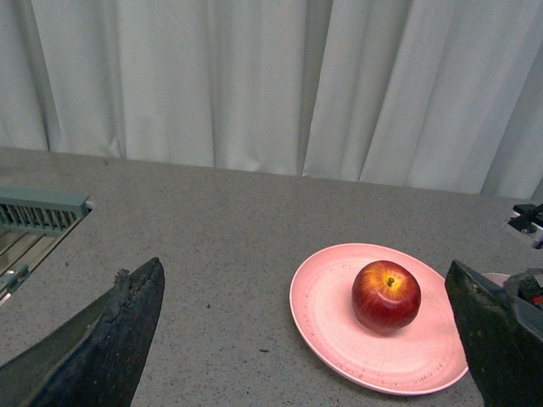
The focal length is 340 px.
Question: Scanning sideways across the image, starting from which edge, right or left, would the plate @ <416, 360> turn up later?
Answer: left

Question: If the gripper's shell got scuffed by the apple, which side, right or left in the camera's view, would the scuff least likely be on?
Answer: left

